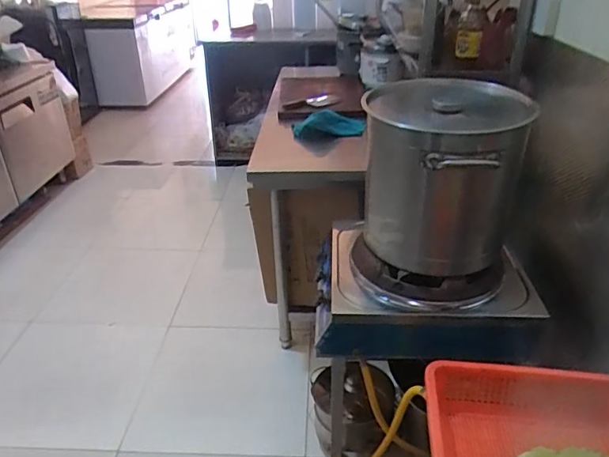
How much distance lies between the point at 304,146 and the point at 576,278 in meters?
0.972

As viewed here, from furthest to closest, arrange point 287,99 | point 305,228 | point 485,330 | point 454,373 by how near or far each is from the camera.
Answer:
point 287,99
point 305,228
point 485,330
point 454,373

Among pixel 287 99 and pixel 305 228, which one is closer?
pixel 305 228

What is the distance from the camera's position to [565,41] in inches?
46.23

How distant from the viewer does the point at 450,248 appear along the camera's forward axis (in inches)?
42.71

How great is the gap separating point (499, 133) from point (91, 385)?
1626 mm

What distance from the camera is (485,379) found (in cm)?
86.1

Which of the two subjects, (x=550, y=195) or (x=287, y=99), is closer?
(x=550, y=195)

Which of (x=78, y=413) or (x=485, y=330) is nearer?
(x=485, y=330)

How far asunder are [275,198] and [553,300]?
0.821m

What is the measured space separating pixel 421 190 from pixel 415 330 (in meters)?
0.313

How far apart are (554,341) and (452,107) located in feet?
1.923

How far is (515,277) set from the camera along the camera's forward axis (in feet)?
3.571

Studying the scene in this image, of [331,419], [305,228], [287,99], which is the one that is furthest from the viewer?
[287,99]

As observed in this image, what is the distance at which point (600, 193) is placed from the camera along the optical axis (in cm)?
105.1

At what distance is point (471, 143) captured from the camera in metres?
0.949

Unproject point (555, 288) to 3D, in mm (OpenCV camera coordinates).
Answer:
(564, 136, 1129)

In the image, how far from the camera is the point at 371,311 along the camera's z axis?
43.93 inches

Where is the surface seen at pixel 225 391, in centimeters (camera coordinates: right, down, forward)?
(-28.7, 59.5, 183.0)

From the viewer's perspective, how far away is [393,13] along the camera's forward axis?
8.453ft

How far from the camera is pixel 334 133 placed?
180.0 cm

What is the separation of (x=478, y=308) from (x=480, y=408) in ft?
0.931

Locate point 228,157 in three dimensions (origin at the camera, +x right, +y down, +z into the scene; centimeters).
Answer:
(-43.7, -41.0, 290.8)
